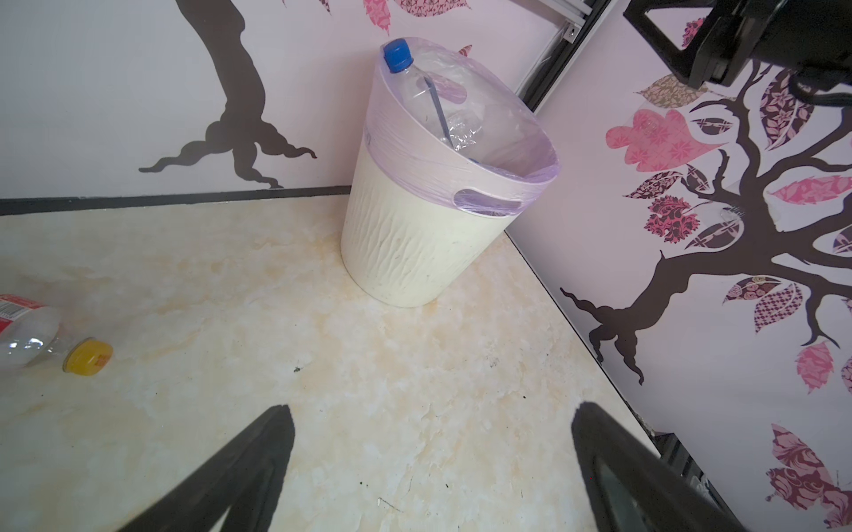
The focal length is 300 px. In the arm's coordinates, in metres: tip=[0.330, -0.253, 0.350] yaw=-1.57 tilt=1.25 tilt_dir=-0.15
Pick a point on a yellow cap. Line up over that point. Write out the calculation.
Yellow cap: at (90, 355)
Where the gripper would land: (300, 513)
Offset right in the picture ≈ -0.229 m
Offset up in the picture ≈ 0.103 m
Picture right, in the arm's axes = (cos(yaw), sin(yaw)) = (cos(-1.57), sin(-1.57)) = (0.001, -1.000)
Picture up, in the arm's axes = (-sin(yaw), cos(yaw)) = (1.000, 0.001)
Move = offset right × picture right + offset up × picture up = -0.229 × (0.001, -1.000) + 0.103 × (1.000, 0.001) = (0.103, 0.229) m
Target = tip + move = (0.330, -0.253) + (0.103, 0.229) = (0.433, -0.024) m
Distance to move = √(0.103² + 0.229²) = 0.251 m
Lined up already (within 0.02 m)? 0.251 ≥ 0.02, so no
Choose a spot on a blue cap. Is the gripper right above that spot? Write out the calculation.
Blue cap: at (397, 54)
Where the gripper would land: (300, 513)
Offset right in the picture ≈ -0.032 m (measured in the arm's xy plane; from this camera angle, the point appears right of the landing spot)
Offset up in the picture ≈ 0.365 m
Picture right, in the arm's axes = (cos(yaw), sin(yaw)) = (cos(-1.57), sin(-1.57)) = (0.001, -1.000)
Picture up, in the arm's axes = (-sin(yaw), cos(yaw)) = (1.000, 0.001)
Move = offset right × picture right + offset up × picture up = -0.032 × (0.001, -1.000) + 0.365 × (1.000, 0.001) = (0.365, 0.032) m
Target = tip + move = (0.330, -0.253) + (0.365, 0.032) = (0.695, -0.221) m
Distance to move = √(0.365² + 0.032²) = 0.366 m
Lined up (within 0.02 m)? 0.366 ≥ 0.02, so no
